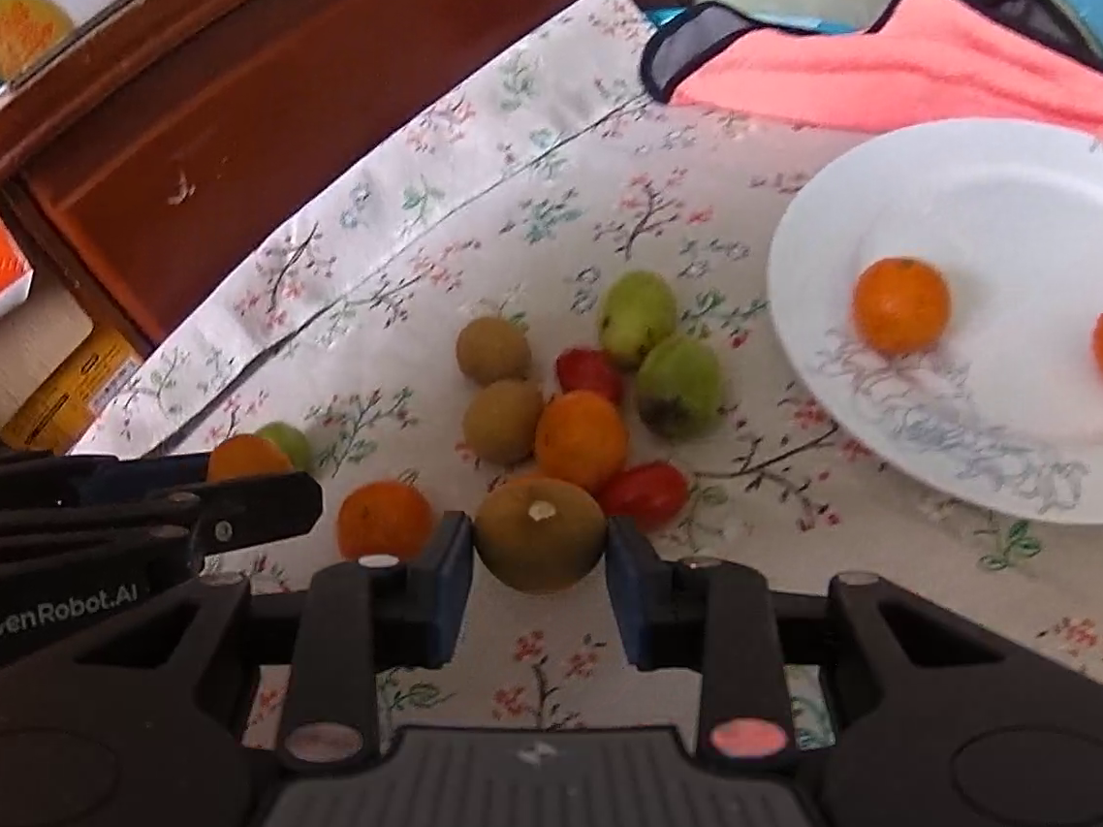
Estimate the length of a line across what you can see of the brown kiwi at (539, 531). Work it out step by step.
Actual size ≈ 2.3 cm
Edges: (539, 476), (539, 592)
Apparent size = 592 − 476 = 116 px
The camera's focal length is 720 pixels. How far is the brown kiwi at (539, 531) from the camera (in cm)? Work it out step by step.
Distance = focal length × actual size / apparent size = 720 × 2.3 / 116 = 14.3 cm
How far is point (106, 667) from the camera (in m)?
0.061
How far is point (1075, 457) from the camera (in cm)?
16.8
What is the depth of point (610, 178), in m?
0.352
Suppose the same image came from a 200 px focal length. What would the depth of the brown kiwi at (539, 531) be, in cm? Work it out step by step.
Distance = focal length × actual size / apparent size = 200 × 2.3 / 116 = 4.0 cm
